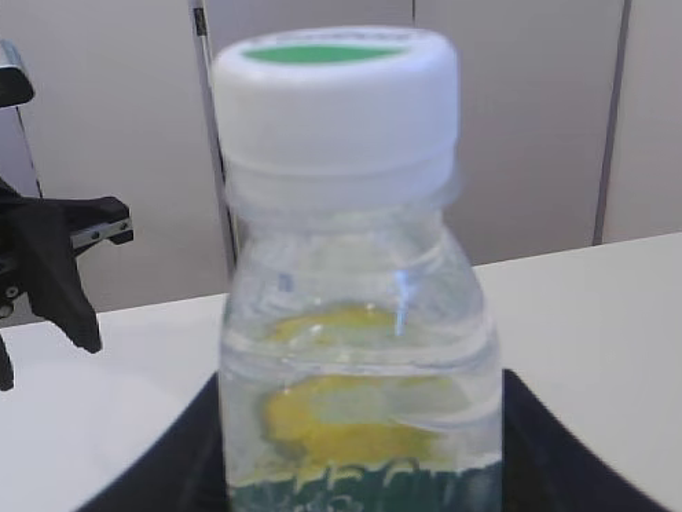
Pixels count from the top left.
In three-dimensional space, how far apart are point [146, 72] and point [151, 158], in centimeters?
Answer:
15.9 cm
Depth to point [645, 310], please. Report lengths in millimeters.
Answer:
792 mm
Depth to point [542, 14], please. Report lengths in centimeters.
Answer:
127.4 cm
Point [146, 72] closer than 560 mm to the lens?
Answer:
Nope
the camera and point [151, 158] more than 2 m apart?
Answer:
Nope
